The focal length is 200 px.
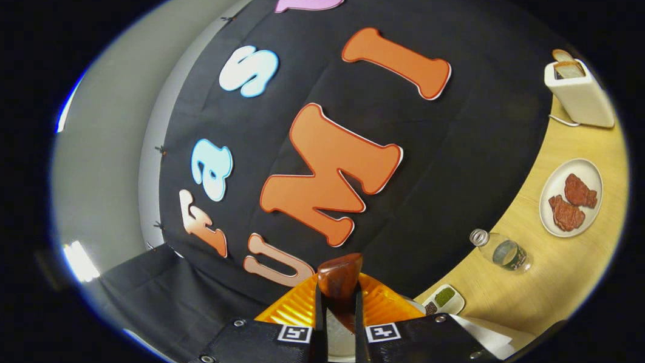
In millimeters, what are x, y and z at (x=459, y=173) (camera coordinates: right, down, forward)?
(342, -26, 405)

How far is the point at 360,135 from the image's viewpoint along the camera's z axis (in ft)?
1.47

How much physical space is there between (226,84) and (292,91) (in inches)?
10.24

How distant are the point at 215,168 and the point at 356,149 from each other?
1.541 ft

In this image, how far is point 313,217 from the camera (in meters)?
0.53

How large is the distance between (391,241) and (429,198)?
17.3 cm

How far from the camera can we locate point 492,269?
0.30m

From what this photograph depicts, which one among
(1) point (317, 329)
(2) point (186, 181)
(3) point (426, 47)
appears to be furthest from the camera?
(2) point (186, 181)

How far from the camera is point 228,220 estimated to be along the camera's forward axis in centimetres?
63.8

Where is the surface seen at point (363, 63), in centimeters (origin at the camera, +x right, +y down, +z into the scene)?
(9.6, -33.9, 40.1)

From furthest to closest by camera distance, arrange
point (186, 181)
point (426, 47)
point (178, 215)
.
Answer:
point (178, 215) → point (186, 181) → point (426, 47)

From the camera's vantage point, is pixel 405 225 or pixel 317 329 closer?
pixel 317 329

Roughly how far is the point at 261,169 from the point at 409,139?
40.5 cm

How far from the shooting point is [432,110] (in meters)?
0.39

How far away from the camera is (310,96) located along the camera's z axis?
456 millimetres

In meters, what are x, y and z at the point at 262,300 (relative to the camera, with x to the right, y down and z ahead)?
(-0.301, 0.643, 0.744)

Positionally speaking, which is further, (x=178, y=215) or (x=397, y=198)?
(x=178, y=215)

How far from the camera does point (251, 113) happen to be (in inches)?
20.25

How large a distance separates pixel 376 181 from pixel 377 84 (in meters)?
0.28

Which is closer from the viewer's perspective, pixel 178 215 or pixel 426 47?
pixel 426 47

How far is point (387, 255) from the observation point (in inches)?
20.16

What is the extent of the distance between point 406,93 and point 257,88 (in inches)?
16.07

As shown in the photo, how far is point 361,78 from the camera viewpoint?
0.41 m
